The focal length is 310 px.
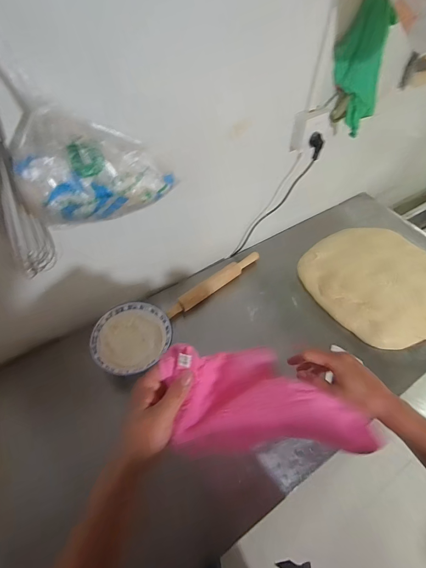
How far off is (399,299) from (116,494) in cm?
84.9

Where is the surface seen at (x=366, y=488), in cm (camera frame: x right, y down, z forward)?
(72.1, 95.5, 144.8)

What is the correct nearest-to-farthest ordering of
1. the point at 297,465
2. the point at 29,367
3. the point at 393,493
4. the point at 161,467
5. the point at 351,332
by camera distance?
the point at 161,467, the point at 297,465, the point at 29,367, the point at 351,332, the point at 393,493

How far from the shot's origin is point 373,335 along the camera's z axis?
824mm

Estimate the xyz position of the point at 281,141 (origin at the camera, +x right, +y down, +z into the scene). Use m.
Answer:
(0.180, -0.373, 0.809)

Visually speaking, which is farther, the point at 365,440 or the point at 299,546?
the point at 299,546

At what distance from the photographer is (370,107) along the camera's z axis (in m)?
0.768

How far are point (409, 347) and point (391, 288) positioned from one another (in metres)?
0.166

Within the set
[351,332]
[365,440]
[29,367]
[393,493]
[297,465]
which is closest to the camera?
[365,440]

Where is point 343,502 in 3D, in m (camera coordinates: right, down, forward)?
(0.622, 1.036, 1.468)

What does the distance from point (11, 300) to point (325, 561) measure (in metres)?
1.719

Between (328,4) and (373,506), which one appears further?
(373,506)

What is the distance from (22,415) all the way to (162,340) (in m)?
0.368

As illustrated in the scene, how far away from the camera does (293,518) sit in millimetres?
1480

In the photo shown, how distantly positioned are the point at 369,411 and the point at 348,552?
1514 mm

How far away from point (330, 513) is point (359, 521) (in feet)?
0.415

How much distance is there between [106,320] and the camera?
78.0cm

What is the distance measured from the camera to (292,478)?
659mm

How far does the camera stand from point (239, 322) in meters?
0.885

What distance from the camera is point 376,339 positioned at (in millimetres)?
820

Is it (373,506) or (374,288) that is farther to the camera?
(373,506)

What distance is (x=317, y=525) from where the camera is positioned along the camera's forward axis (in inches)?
57.54

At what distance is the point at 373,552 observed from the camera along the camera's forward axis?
1.383m
